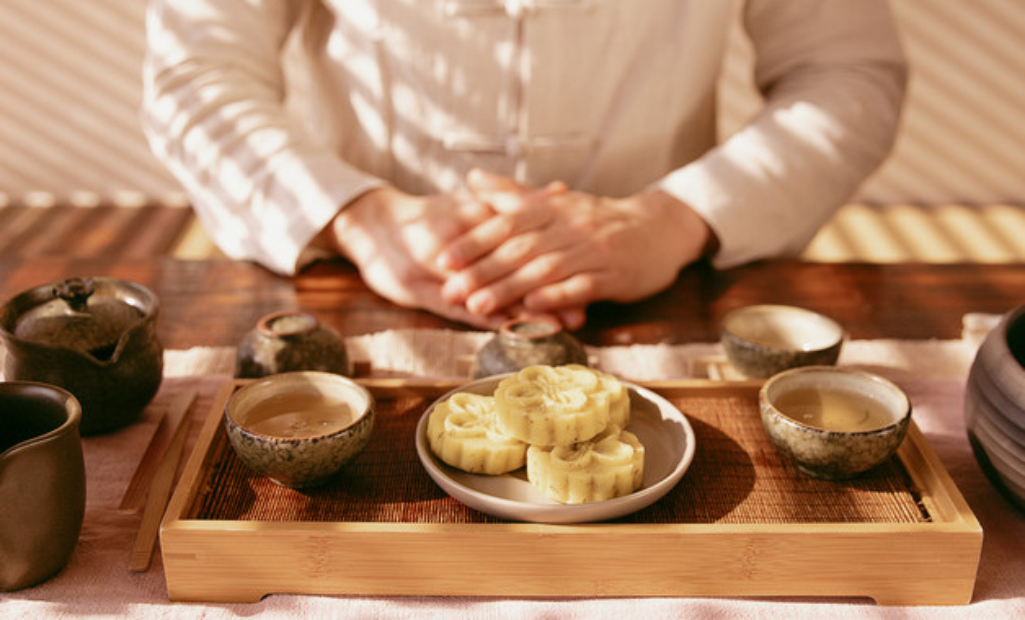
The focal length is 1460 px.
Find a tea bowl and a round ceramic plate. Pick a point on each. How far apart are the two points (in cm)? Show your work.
Tea bowl: at (299, 425), depth ≈ 72.6 cm
Round ceramic plate: at (544, 509), depth ≈ 66.6 cm
Difference across the image ≈ 12.5 cm
Depth difference = 72.6 - 66.6 = 6.0 cm
Straight-line distance = sqrt(difference across the image^2 + depth difference^2) = sqrt(12.5^2 + 6.0^2) = 13.9 cm
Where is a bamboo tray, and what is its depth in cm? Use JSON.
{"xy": [624, 555], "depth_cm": 66.7}
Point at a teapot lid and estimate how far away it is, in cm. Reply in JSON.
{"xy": [79, 317], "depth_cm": 77.0}
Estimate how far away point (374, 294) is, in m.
0.98
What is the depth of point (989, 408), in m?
0.70
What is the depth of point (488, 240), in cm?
96.2
